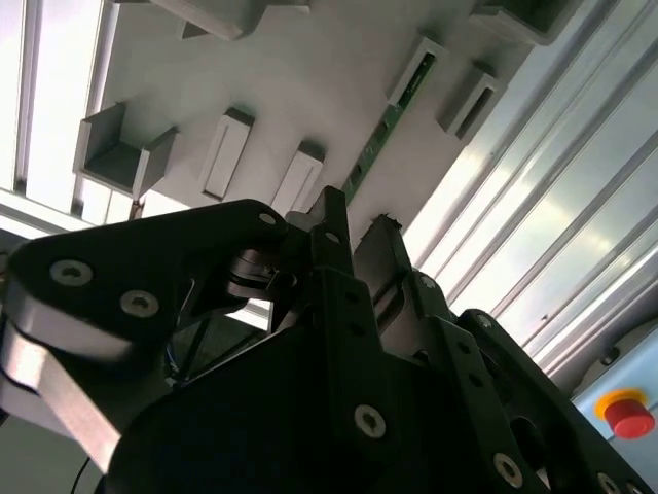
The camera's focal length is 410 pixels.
Compare the depth of pixel column 224, row 215 and pixel column 126, row 94; which is closer to the camera?
(1) pixel column 224, row 215
(2) pixel column 126, row 94
1
From the camera's viewpoint, is pixel column 555, row 398 closer in than pixel column 405, row 188?
(1) Yes
(2) No
1
I'm wondering how far pixel column 599, row 389 is from pixel column 405, row 188.
(1) 467mm
(2) 47mm
(3) 101mm
(4) 217mm
4
